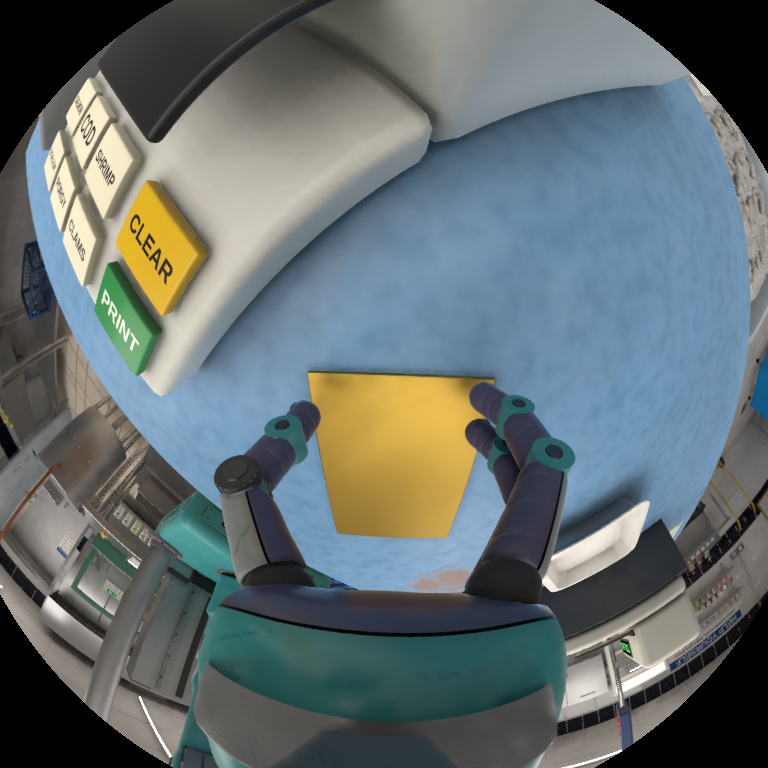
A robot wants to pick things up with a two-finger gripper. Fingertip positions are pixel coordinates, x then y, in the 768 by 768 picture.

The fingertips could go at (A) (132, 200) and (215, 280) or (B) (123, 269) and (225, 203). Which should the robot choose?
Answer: A

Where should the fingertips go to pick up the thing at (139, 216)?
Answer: [[122, 218], [214, 292]]

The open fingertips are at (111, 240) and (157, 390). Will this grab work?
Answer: Yes

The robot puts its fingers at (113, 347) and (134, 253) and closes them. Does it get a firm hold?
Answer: No

